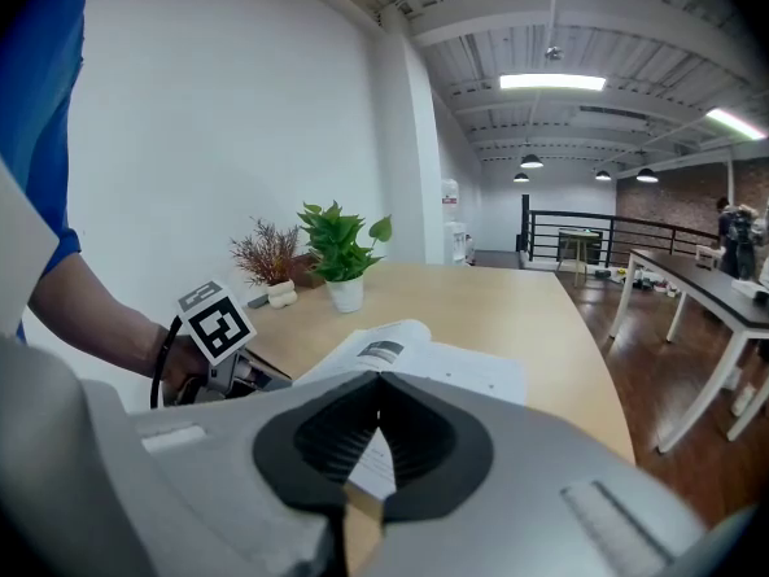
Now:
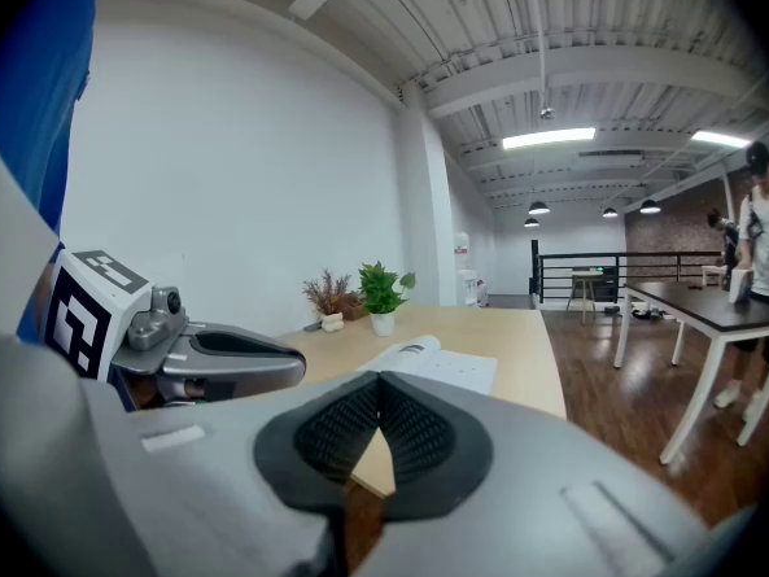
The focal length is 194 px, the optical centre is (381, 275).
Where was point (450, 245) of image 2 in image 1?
[437, 194]
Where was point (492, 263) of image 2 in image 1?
[478, 217]
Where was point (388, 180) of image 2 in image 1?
[360, 112]
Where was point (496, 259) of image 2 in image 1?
[482, 213]
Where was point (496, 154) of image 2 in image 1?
[488, 98]
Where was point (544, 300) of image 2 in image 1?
[533, 258]
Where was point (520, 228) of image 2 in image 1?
[509, 183]
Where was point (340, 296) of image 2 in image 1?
[286, 258]
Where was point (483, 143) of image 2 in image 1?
[475, 84]
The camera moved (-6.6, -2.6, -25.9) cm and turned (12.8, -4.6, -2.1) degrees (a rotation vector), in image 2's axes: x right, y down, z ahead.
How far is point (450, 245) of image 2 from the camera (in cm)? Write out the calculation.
Same point in image 1: (437, 194)
Lens distortion: small
Corrected for the turn = (437, 194) rotated by (-12.8, 4.6, 2.1) degrees = (452, 242)
Shift in y = 242 - 245 = -3 px, too small to triangulate
Depth ≈ 196.1 cm
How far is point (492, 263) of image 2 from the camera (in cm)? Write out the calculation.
Same point in image 1: (478, 217)
Lens distortion: too large to triangulate
Depth ≈ 537.4 cm
